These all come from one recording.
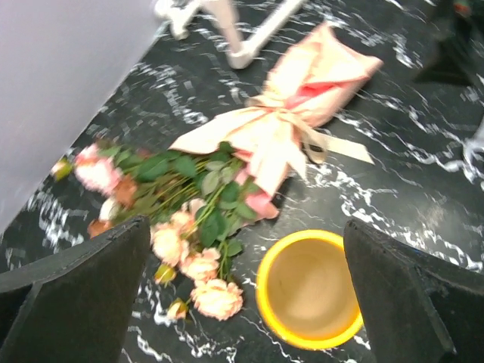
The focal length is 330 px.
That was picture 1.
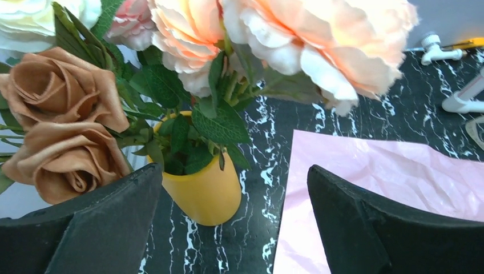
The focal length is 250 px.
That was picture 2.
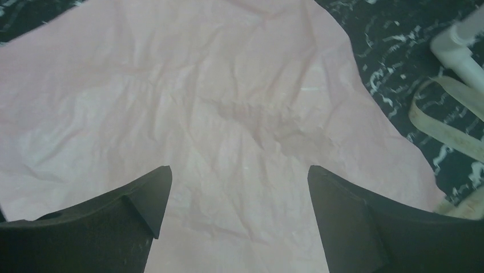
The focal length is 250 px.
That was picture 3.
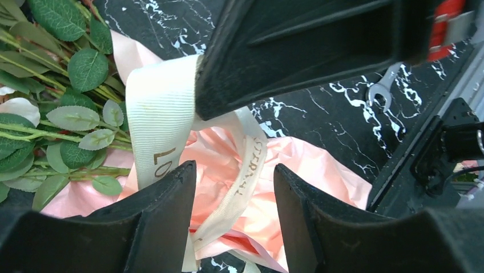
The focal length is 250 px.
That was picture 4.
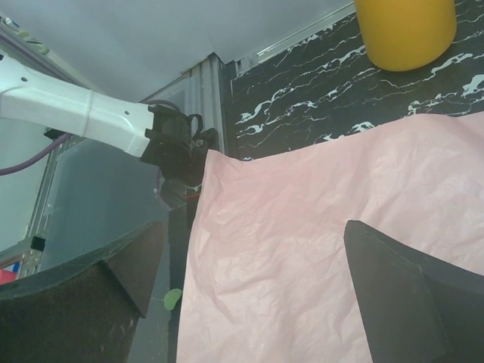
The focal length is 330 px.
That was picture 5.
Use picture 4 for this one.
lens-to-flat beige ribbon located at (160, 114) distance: 10 cm
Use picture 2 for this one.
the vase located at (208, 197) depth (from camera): 32 cm
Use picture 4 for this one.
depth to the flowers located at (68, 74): 22 cm
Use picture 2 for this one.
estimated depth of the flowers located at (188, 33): 13 cm
